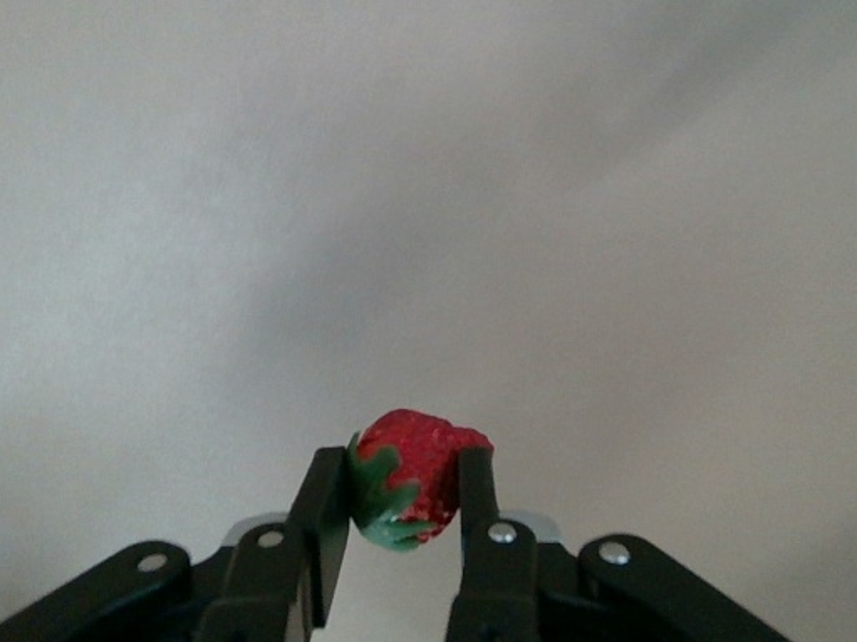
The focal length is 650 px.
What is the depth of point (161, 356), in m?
0.313
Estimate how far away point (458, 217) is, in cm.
28.1
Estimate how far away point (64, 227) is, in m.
0.288
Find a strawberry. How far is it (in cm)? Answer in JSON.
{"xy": [405, 458], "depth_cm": 14.8}
